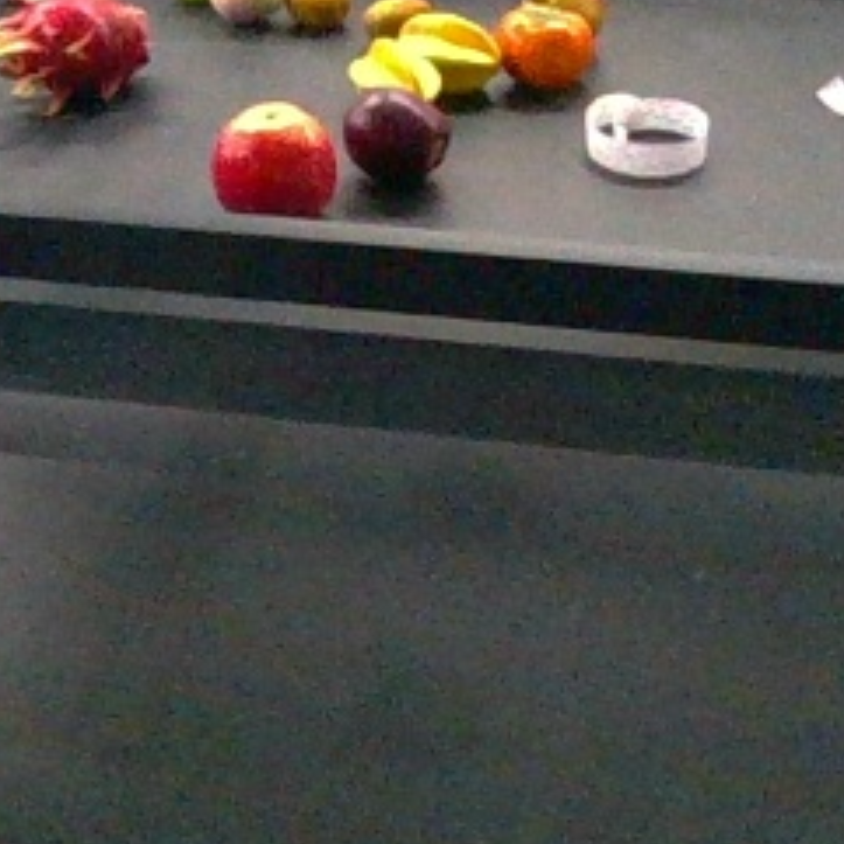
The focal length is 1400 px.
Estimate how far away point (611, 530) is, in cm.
77.3
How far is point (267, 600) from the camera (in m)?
0.732
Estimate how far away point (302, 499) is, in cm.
80.0
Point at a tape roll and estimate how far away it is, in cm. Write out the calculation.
Position in the image: (635, 138)
Endpoints: (586, 136), (705, 136)
Span in the image = 705 - 586 = 119 px
Actual span ≈ 10.1 cm
Depth = focal length * actual span / span in the image = 1400 * 10.1 / 119 = 118.8 cm
